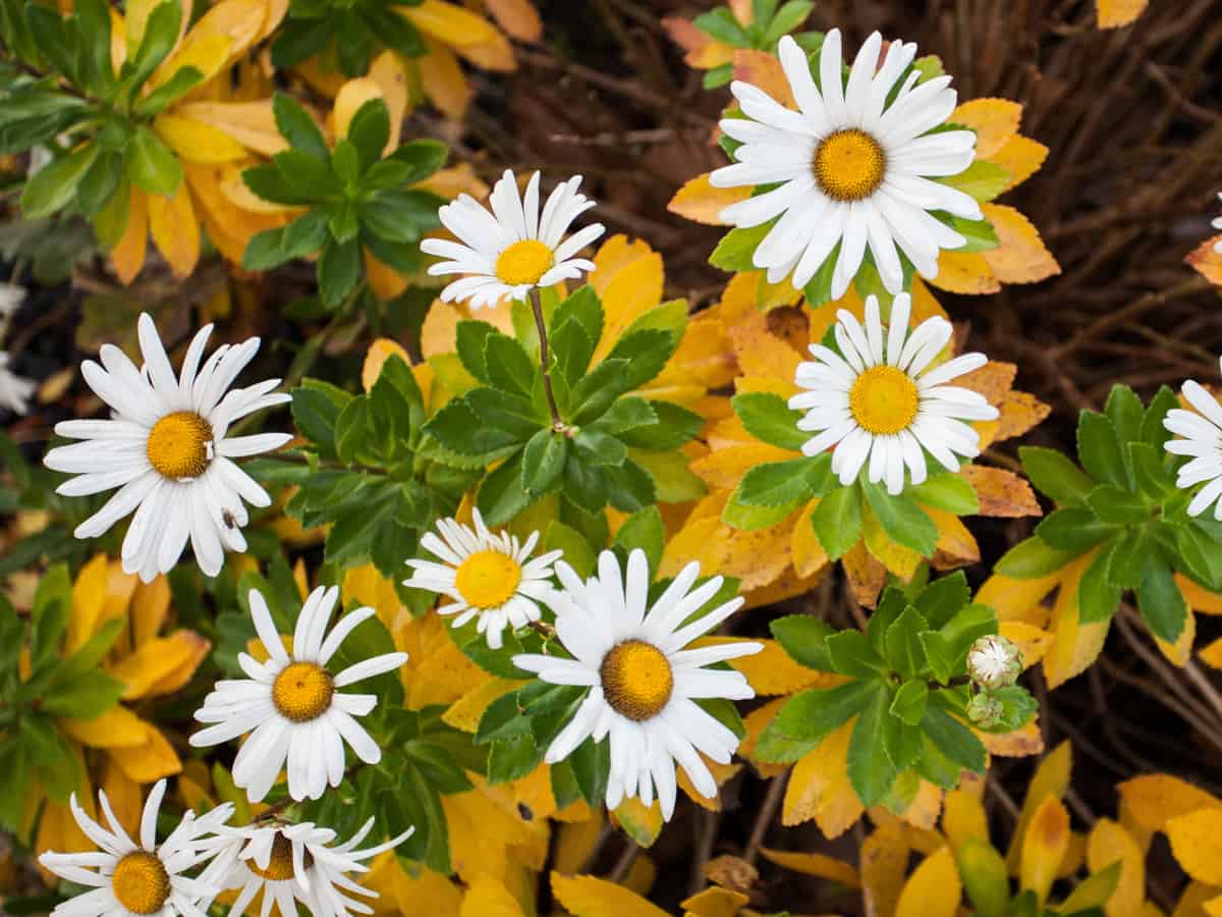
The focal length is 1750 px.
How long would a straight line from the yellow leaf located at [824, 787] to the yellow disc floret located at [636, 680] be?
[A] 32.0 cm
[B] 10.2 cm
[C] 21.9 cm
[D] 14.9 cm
[B]
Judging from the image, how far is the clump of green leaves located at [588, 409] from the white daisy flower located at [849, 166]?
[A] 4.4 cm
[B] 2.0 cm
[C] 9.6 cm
[C]
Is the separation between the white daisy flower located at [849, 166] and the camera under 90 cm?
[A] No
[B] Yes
[B]
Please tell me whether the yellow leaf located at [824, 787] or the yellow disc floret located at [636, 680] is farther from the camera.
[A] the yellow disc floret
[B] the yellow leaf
[B]
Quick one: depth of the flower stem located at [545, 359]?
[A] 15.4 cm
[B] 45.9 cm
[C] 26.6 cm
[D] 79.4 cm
[B]
